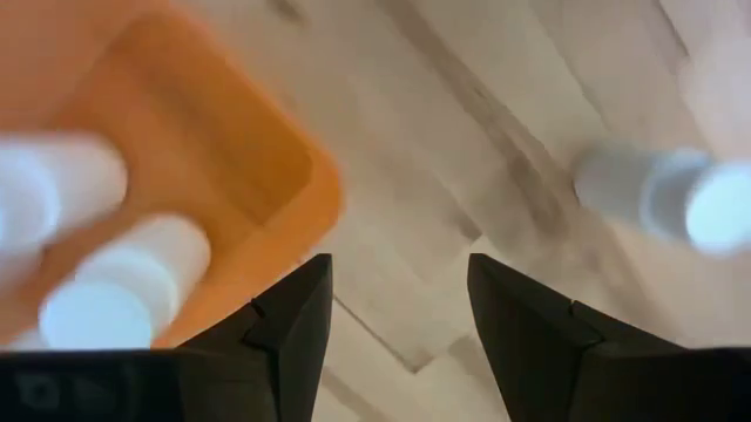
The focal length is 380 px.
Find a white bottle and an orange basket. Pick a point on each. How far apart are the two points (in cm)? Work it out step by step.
White bottle: at (115, 305), depth: about 12.8 cm
Orange basket: at (115, 70), depth: about 17.5 cm
Difference in the image plane: about 10.2 cm
Depth difference = 17.5 - 12.8 = 4.7 cm
Straight-line distance = sqrt(difference in the image plane^2 + depth difference^2) = sqrt(10.2^2 + 4.7^2) = 11.2 cm
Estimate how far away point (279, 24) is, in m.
0.177
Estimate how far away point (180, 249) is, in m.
0.166
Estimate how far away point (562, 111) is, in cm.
20.2
